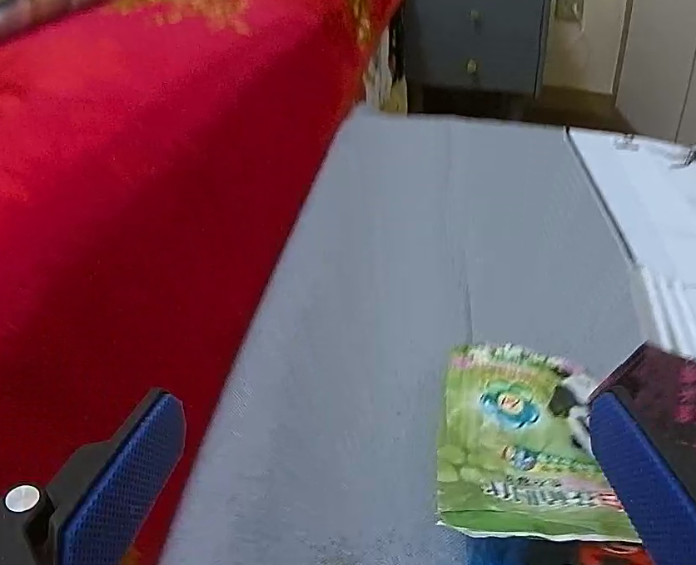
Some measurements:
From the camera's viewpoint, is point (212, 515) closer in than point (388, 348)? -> Yes
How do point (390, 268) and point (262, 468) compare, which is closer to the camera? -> Point (262, 468)
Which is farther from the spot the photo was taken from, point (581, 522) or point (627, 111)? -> Point (627, 111)
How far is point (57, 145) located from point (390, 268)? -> Approximately 20.2 cm
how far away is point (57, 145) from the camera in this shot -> Approximately 20.0 cm
